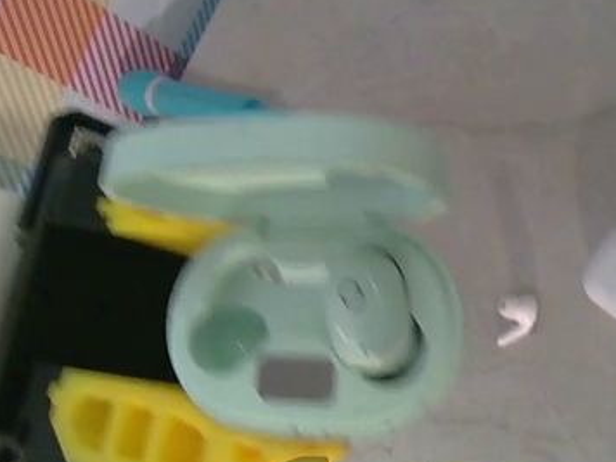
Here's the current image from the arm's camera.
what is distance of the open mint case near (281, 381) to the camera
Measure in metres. It's about 0.125 metres away.
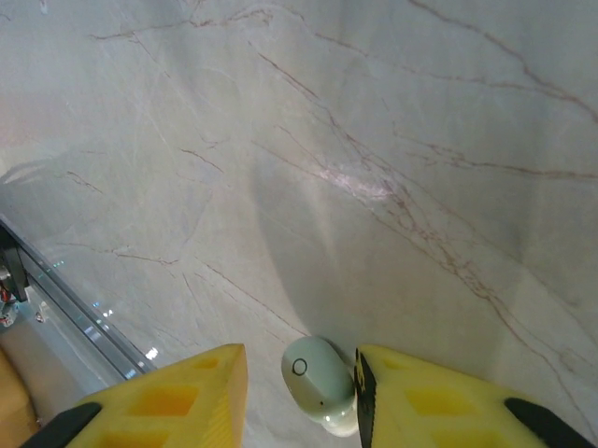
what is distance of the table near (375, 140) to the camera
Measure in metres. It's about 0.070 metres away.
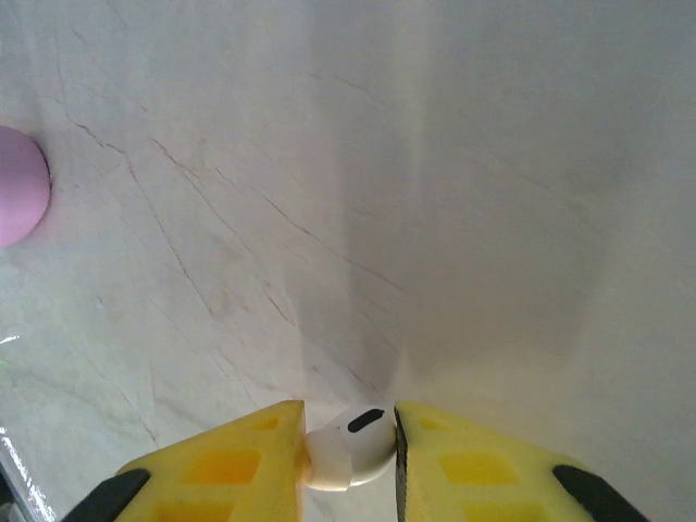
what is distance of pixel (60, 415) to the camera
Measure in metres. It's about 0.200 metres away.
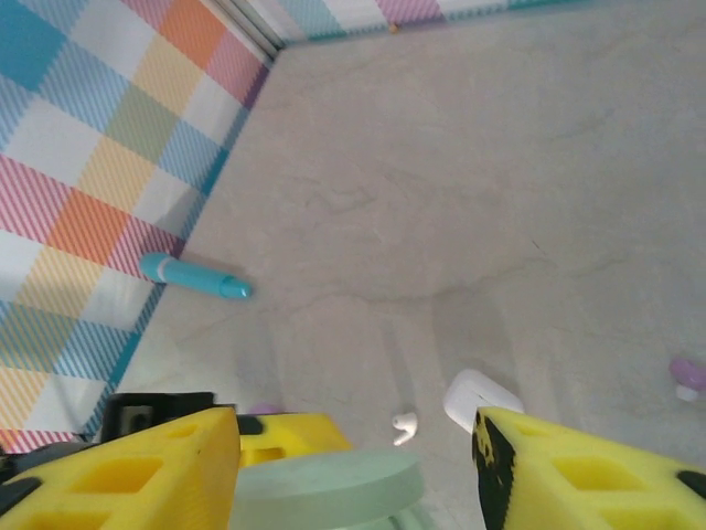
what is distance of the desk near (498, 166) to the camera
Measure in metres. It's about 0.427 metres away.
